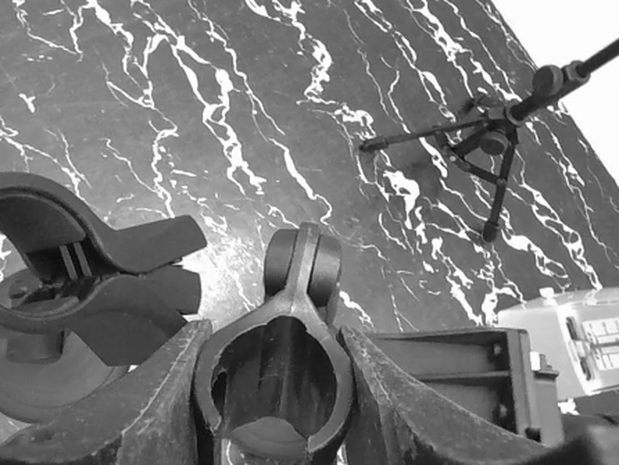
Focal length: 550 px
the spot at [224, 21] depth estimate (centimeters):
50
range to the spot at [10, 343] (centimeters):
34
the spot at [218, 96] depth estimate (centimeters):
48
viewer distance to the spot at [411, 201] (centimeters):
53
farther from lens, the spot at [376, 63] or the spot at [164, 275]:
spot at [376, 63]
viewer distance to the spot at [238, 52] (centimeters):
50
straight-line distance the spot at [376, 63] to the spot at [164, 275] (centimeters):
43
